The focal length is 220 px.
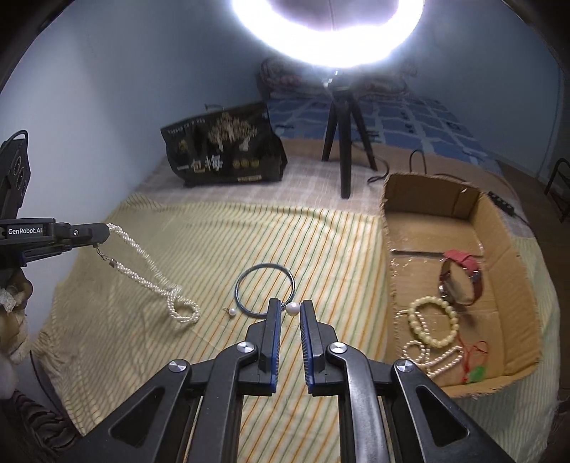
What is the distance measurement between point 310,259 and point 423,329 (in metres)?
0.156

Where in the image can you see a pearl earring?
(293, 308)

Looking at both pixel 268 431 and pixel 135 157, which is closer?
pixel 268 431

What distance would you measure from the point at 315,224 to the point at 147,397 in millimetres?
279

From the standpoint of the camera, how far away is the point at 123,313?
24.9 cm

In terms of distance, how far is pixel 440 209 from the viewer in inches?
10.52

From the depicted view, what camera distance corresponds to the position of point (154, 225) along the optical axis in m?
0.362

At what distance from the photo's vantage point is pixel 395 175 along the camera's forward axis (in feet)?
0.835

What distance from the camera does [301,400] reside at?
0.166 meters

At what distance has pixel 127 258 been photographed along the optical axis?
0.317 meters

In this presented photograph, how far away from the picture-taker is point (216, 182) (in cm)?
41.1

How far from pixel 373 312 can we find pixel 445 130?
793 mm

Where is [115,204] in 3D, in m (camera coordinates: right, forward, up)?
(-0.462, 0.452, 0.115)

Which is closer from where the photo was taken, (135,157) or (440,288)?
(440,288)

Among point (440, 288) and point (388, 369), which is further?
point (440, 288)

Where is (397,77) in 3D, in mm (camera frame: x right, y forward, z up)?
(500, 670, 767)

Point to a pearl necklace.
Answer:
[139, 279]

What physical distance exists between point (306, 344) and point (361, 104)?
1.004 m

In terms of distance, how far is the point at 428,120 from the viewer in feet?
2.073
